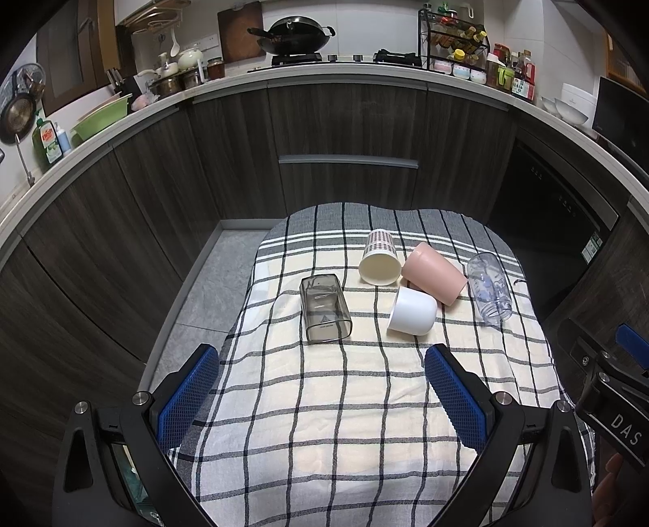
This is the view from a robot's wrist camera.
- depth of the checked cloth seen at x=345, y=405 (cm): 30.7
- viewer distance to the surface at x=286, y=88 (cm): 73.1
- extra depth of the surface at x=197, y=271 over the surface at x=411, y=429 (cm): 83.9
